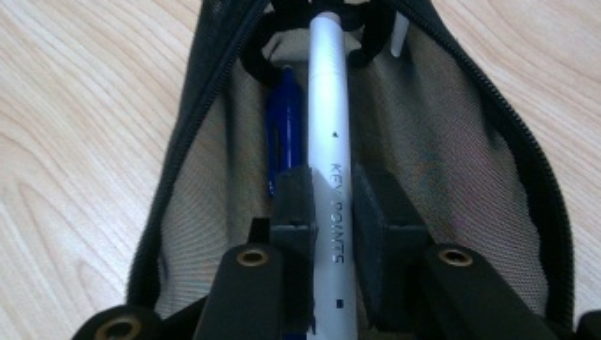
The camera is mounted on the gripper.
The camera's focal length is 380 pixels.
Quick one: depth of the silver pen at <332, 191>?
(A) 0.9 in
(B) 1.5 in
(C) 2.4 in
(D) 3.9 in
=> D
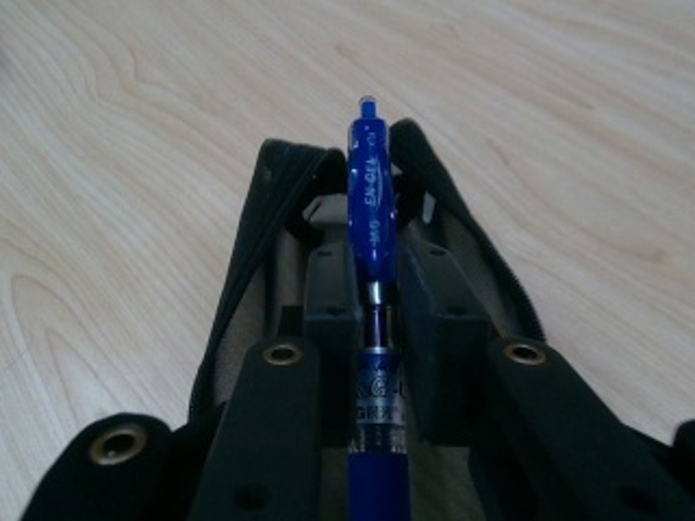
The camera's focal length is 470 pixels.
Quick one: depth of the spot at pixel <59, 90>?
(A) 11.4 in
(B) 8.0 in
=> A
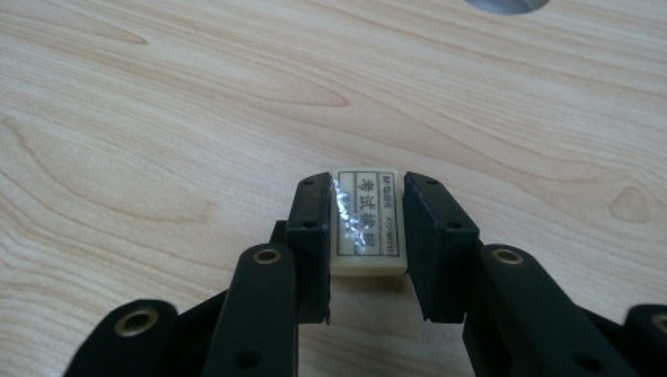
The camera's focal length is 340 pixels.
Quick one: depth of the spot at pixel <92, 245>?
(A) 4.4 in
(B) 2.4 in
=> A
